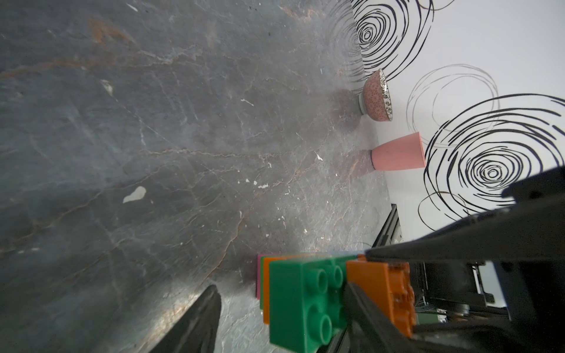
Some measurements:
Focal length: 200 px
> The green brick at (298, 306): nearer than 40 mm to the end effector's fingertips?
Yes
